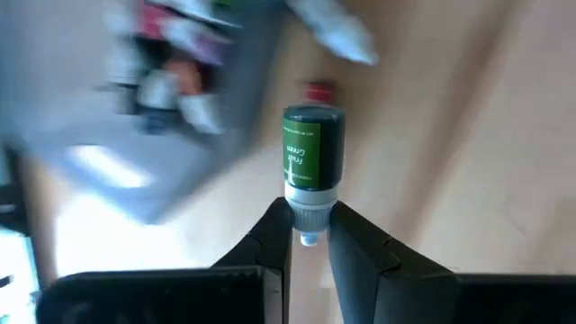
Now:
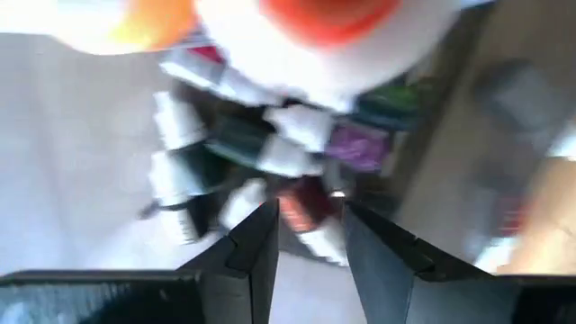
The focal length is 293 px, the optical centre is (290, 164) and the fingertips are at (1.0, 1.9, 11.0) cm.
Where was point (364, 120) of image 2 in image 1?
[216, 31]
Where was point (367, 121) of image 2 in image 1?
[217, 32]
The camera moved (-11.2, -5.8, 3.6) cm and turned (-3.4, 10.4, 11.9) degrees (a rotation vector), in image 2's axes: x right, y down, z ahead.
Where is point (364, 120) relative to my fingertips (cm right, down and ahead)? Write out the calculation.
In image 1: (216, 31)
Lens distortion: small
Corrected for the turn = (216, 31) rotated by (3.4, -10.4, -11.9) degrees = (122, 24)
Parallax in x = 122 - 364 = -242 px
Pixels from centre = 122 - 290 = -168 px
Depth = (focal length · move right - pixels from centre · move ahead) / parallax = (293 · (-11.2) - (-168) · 3.6) / (-242) = (-3281.6 - (-604.8)) / (-242) = -2676.8 / (-242) = 11.1 cm
Right of the camera = (x - centre x) · depth / focal length = (364 - 290) · 11.1 / 293 = 2.8 cm
Down from the camera = (y - centre y) · depth / focal length = (120 - 164) · 11.1 / 293 = -1.7 cm
From the fingertips = (right, down, depth) - fingertips = (2.8, -1.7, 11.1) - (1.0, 1.9, 11.0) = (1.8, -3.6, 0.1) cm
Is that point where the fingertips would close? no
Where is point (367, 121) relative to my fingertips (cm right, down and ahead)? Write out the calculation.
In image 1: (217, 32)
Lens distortion: small
Corrected for the turn = (217, 32) rotated by (3.4, -10.4, -11.9) degrees = (123, 25)
Parallax in x = 123 - 367 = -244 px
Pixels from centre = 123 - 290 = -167 px
Depth = (focal length · move right - pixels from centre · move ahead) / parallax = (293 · (-11.2) - (-167) · 3.6) / (-244) = (-3281.6 - (-601.2)) / (-244) = -2680.4 / (-244) = 11.0 cm
Right of the camera = (x - centre x) · depth / focal length = (367 - 290) · 11.0 / 293 = 2.9 cm
Down from the camera = (y - centre y) · depth / focal length = (121 - 164) · 11.0 / 293 = -1.6 cm
From the fingertips = (right, down, depth) - fingertips = (2.9, -1.6, 11.0) - (1.0, 1.9, 11.0) = (1.9, -3.5, 0.0) cm
Is that point where the fingertips would close? no
